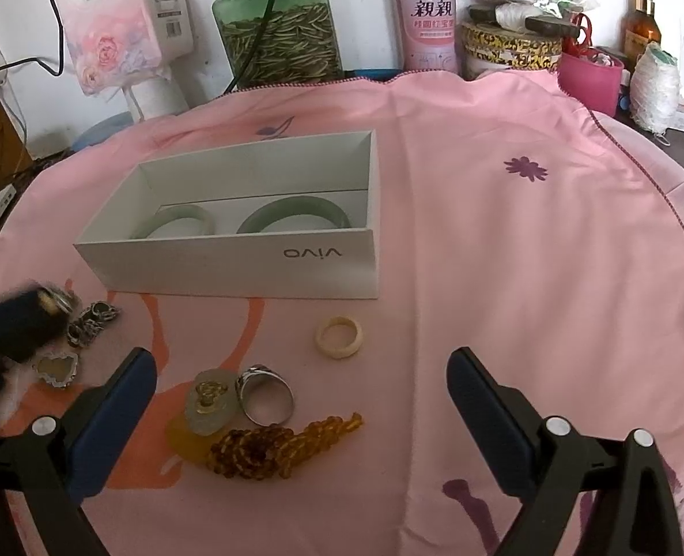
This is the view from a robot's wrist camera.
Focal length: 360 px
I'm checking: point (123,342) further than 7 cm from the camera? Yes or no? yes
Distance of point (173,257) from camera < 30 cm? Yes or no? yes
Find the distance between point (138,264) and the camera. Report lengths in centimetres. I'd estimate 18.2 cm.
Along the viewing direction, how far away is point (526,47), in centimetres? Around 23.6 cm.
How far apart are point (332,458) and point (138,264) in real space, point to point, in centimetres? That's roughly 15.0 cm.
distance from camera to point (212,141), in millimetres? It's roughly 307 mm from the lens.
